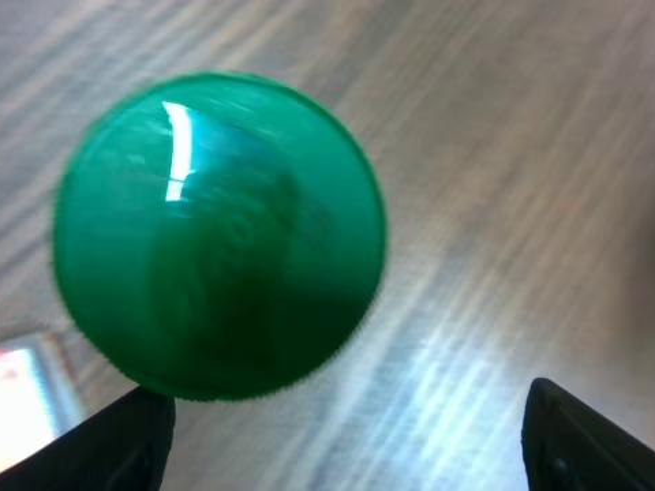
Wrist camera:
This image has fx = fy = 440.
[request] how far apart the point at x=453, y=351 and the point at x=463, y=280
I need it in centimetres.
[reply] Roughly 3.1cm in a straight line.
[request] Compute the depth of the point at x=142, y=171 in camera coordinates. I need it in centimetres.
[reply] Close to 8.2cm.
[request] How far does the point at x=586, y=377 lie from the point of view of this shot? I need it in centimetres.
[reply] 20.9cm from the camera.
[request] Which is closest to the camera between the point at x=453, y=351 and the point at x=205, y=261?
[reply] The point at x=205, y=261 is the nearer one.
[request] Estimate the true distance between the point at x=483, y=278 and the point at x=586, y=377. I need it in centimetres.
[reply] Estimated: 7.6cm.
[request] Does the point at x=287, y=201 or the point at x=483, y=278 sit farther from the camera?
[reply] That would be the point at x=483, y=278.
